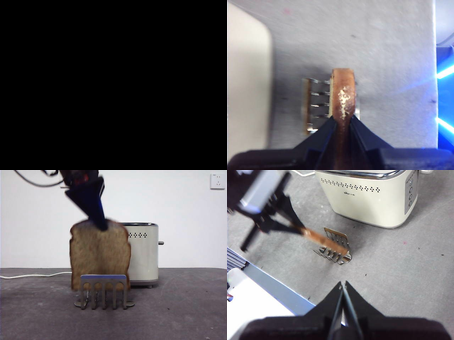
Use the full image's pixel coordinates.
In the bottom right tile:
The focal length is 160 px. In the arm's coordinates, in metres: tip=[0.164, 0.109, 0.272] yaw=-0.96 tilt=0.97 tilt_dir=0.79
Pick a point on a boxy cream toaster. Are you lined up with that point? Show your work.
Boxy cream toaster: pixel (369, 200)
Going straight down, the gripper lands at: (374, 335)
Offset right in the picture ≈ 0.025 m (measured in the arm's xy plane; from this camera angle, the point appears left of the landing spot)
Offset up in the picture ≈ 0.272 m
Picture right, in the arm's axes = (cos(yaw), sin(yaw)) = (cos(-0.96), sin(-0.96)) = (0.574, -0.819)
Picture up, in the arm's axes = (-sin(yaw), cos(yaw)) = (0.819, 0.574)
Move = offset right × picture right + offset up × picture up = 0.025 × (0.574, -0.819) + 0.272 × (0.819, 0.574) = (0.237, 0.136) m
New position = tip + move = (0.164, 0.109) + (0.237, 0.136) = (0.401, 0.245) m
Distance to move = √(0.237² + 0.136²) = 0.273 m
Lined up (within 0.02 m)? 0.273 ≥ 0.02, so no
